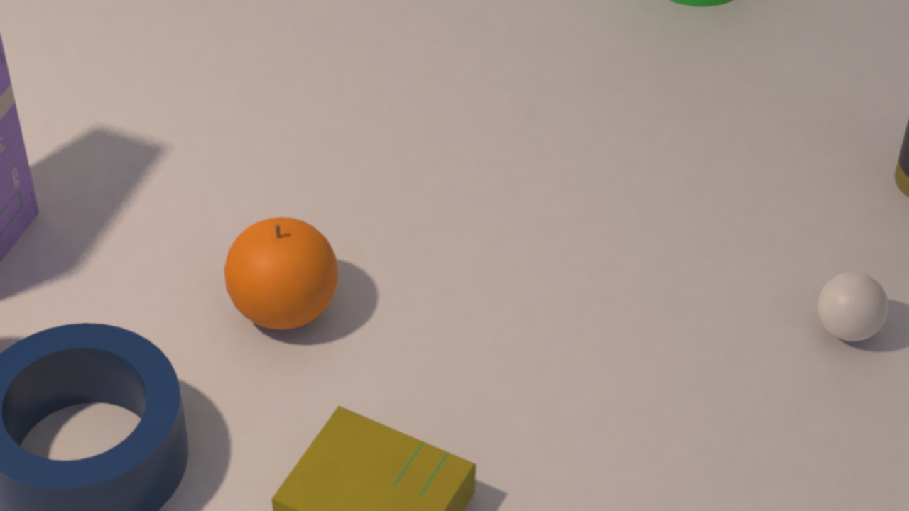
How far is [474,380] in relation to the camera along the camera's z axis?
1077 mm

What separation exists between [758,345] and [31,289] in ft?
1.40

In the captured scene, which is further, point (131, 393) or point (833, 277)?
point (833, 277)

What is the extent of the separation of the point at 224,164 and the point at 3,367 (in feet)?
0.77

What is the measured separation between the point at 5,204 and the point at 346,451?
0.890 ft

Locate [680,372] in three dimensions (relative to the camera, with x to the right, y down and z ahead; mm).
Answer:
(129, 67, 1082)

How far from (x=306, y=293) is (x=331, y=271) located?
0.02 meters

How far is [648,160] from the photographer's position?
1201 millimetres

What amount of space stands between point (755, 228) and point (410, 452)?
286mm

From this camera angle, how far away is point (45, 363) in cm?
102.8

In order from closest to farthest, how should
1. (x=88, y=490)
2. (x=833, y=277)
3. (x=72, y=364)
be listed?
(x=88, y=490), (x=72, y=364), (x=833, y=277)

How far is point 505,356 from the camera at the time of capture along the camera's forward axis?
108.9 centimetres

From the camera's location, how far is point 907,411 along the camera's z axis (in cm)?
106.4

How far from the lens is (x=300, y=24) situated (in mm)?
1287

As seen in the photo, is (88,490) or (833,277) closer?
(88,490)

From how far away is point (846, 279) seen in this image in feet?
3.54

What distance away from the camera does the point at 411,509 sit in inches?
38.67

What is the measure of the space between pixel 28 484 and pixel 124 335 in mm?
107

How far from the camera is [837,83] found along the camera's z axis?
1252mm

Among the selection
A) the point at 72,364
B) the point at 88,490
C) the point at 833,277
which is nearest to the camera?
the point at 88,490

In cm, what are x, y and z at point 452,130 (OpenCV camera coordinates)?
(-0.1, -8.0, 121.7)

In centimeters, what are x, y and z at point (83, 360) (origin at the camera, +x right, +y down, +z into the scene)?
(-20.3, 5.7, 103.6)
